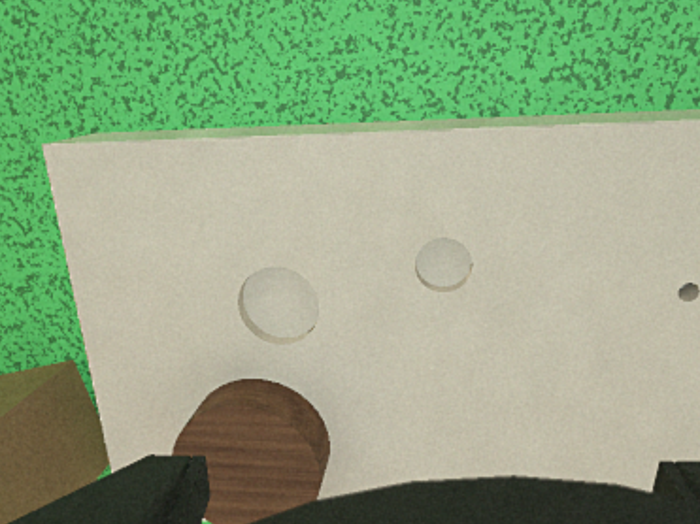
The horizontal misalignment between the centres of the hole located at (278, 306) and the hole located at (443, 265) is 40 millimetres.
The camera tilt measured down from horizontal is 72 degrees.
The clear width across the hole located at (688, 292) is 4 millimetres.
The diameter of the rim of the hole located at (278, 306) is 20 millimetres.
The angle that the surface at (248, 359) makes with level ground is 0 degrees.
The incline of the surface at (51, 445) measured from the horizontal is 90 degrees.
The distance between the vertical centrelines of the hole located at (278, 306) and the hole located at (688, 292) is 91 millimetres.
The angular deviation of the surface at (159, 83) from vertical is 90 degrees.
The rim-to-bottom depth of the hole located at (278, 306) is 4 millimetres.
